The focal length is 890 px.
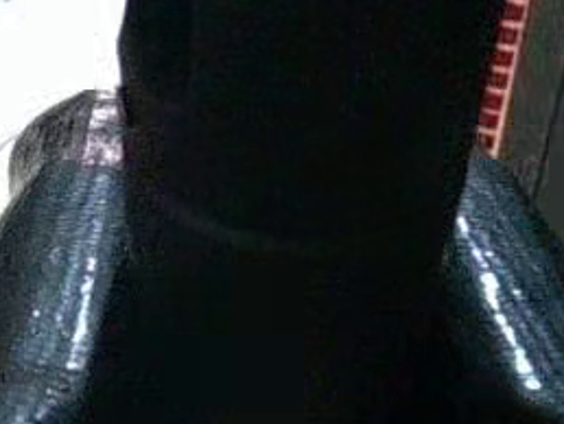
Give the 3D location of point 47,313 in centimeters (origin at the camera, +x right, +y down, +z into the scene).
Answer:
(-1.6, 0.7, 5.9)

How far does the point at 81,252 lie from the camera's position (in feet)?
0.206

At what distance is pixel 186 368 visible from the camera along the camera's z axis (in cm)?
6.7

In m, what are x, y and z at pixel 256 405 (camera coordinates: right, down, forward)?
(-0.002, 0.014, 0.067)

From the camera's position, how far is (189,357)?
6.6 centimetres

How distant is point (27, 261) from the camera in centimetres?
6.2

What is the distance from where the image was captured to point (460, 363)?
0.215ft

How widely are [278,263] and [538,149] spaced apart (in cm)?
76.8

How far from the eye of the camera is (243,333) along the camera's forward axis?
0.063m

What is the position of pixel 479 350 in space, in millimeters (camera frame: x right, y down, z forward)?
(13, 9, 65)

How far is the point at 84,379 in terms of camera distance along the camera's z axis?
5.8cm

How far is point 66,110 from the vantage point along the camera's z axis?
0.082 meters

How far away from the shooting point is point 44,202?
67mm
